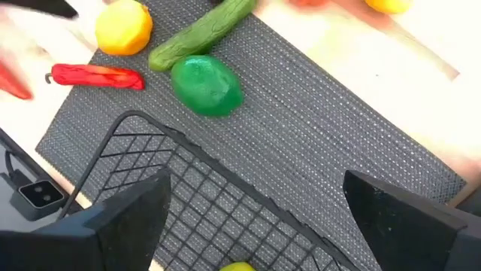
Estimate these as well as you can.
**Reading the objects left to right like words in a sentence, does the ribbed red-orange pepper at [69, 74] come before or after the green cucumber at [191, 42]?
1) after
2) before**
2

**If I drag the ribbed red-orange pepper at [69, 74] straight away from the green cucumber at [191, 42], which way does it move in the image, right or left?
1) right
2) left**
2

